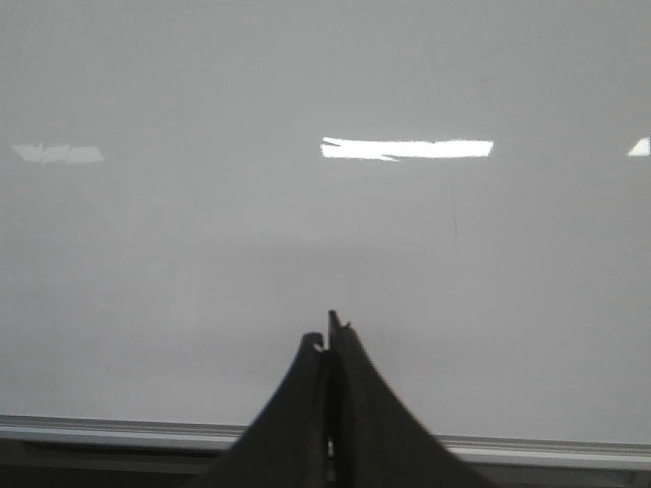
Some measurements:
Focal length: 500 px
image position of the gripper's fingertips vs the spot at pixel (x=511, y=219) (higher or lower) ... lower
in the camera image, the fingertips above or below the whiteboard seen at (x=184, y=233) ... below
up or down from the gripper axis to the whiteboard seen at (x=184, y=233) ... down
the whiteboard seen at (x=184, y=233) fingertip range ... 26.4 centimeters
